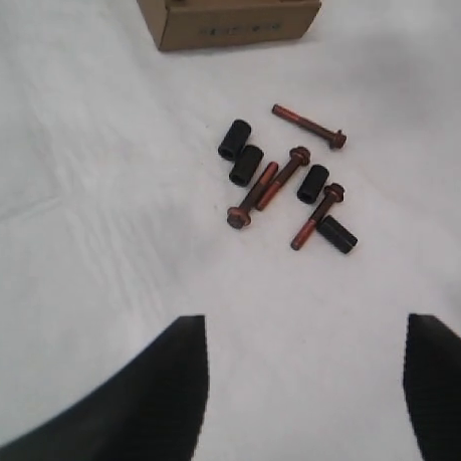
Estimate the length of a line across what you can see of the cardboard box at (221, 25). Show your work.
Actual span ~ 15.0 cm
Edges: (148, 25), (309, 25)
Apparent span = 309 - 148 = 161 px
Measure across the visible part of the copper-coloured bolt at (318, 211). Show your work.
Actual span ~ 7.0 cm
Edges: (291, 243), (341, 185)
Apparent span = sqrt((341 - 291)**2 + (243 - 185)**2) = 77 px
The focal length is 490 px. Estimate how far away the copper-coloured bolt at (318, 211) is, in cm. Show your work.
Depth = focal length * actual span / apparent span = 490 * 7.0 / 77 = 44.5 cm
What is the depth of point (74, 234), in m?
0.349
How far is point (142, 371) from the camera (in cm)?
8.8
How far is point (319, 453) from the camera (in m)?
0.364
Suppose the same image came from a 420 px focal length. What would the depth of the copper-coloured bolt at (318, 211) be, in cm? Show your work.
Depth = focal length * actual span / apparent span = 420 * 7.0 / 77 = 38.2 cm
